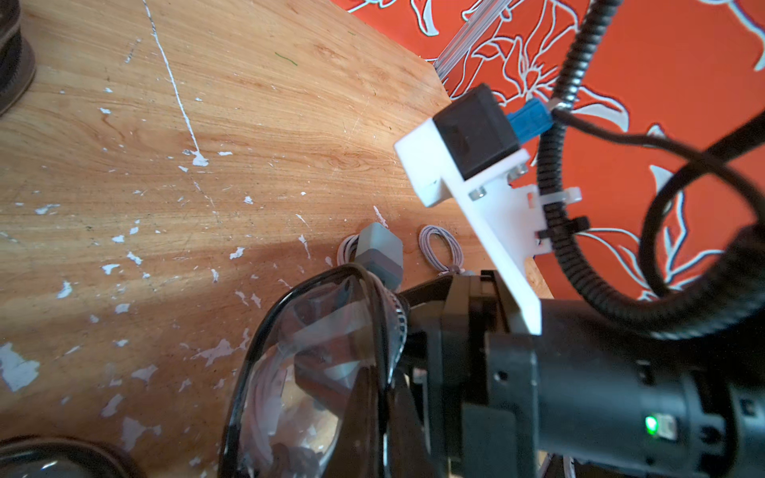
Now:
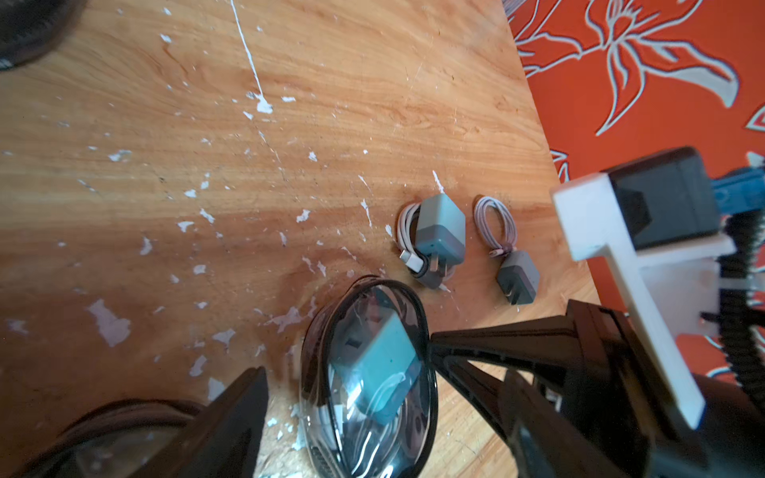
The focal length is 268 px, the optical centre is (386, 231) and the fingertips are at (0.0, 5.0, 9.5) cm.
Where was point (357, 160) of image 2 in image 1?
[294, 201]
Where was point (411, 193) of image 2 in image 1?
[352, 226]
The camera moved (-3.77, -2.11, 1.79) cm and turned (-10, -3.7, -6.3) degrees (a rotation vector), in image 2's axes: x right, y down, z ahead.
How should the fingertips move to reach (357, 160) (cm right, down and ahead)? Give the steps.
Same point in image 1: (294, 201)
Lens distortion: small
Without the rotation = (294, 201) rotated by (10, 3.7, 6.3) degrees = (316, 144)
Shift in x = 316 - 357 = -41 px
Pixels from centre = 316 - 386 = -70 px
Depth = (focal length * move right - pixels from centre * move ahead) / shift = (268 * (-3.77) - (-70) * 1.79) / (-41) = (-1010.36 - (-125.3)) / (-41) = -885.06 / (-41) = 21.6 cm
Right of the camera: about -2.4 cm
Down from the camera: about -5.4 cm
Offset = (right, down, depth) - fingertips = (-2.4, -5.4, 21.6) - (0.0, 5.0, 9.5) = (-2.4, -10.4, 12.1) cm
Between the fingers? no
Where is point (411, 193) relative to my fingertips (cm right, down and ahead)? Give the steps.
Same point in image 1: (352, 226)
Lens distortion: small
Without the rotation = (352, 226) rotated by (10, 3.7, 6.3) degrees = (372, 176)
Shift in x = 372 - 411 = -39 px
Pixels from centre = 372 - 386 = -14 px
Depth = (focal length * move right - pixels from centre * move ahead) / shift = (268 * (-3.77) - (-14) * 1.79) / (-39) = (-1010.36 - (-25.06)) / (-39) = -985.3 / (-39) = 25.3 cm
Right of the camera: about 2.3 cm
Down from the camera: about -3.4 cm
Offset = (right, down, depth) - fingertips = (2.3, -3.4, 25.3) - (0.0, 5.0, 9.5) = (2.3, -8.4, 15.8) cm
Between the fingers? no
